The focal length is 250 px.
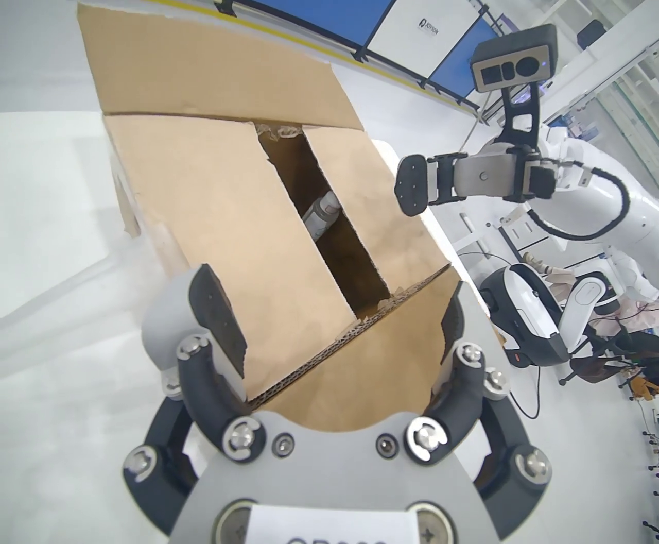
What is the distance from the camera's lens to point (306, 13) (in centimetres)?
195.5

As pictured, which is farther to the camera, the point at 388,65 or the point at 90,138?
the point at 388,65

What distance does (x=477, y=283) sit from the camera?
74.18 inches

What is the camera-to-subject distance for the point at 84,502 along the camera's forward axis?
184 mm

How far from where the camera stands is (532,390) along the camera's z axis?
1.757 meters

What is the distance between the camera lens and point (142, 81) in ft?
0.592

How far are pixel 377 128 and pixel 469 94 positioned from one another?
276.0cm

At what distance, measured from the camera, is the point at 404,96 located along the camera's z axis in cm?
279.0

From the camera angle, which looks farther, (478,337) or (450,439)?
(478,337)

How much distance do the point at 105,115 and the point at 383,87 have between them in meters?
3.144

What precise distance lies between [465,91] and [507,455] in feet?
16.321

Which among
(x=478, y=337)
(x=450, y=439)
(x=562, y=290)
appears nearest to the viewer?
(x=450, y=439)

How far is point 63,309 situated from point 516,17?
6372 millimetres

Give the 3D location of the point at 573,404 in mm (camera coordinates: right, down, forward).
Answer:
(2129, 1180, 2010)

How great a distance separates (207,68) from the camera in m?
0.221

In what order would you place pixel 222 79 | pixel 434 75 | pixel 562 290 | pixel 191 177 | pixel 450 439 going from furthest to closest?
pixel 434 75 > pixel 562 290 > pixel 222 79 > pixel 191 177 > pixel 450 439

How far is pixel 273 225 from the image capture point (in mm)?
207

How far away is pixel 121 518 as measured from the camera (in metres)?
0.192

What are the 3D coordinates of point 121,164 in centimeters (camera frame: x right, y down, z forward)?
(-14.3, -7.2, 15.6)

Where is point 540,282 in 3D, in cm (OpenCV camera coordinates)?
(146.4, 7.5, 169.5)

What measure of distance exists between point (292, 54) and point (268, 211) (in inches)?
9.78

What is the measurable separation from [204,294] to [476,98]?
214.36 inches

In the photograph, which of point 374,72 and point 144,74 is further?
point 374,72
